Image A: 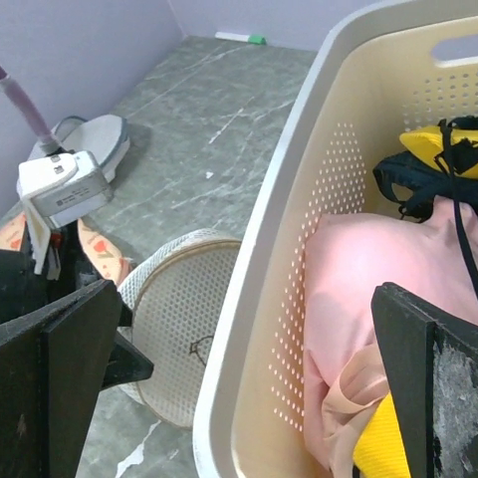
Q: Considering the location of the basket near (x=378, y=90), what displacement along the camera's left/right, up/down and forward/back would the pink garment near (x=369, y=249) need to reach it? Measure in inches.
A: Right 1.3 inches, then up 5.5 inches, then forward 3.9 inches.
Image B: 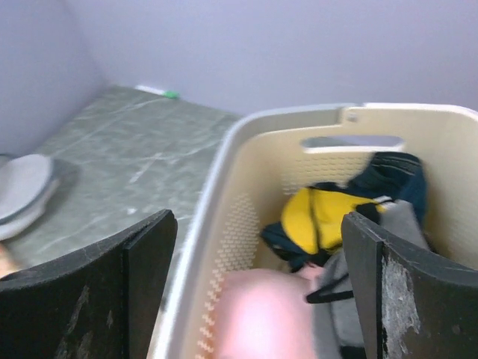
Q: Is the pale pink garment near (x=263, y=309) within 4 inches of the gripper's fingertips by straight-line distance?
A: No.
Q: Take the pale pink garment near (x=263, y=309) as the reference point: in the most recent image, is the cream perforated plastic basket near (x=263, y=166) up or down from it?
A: Up.
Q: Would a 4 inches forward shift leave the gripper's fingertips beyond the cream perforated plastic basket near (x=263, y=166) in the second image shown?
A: No.
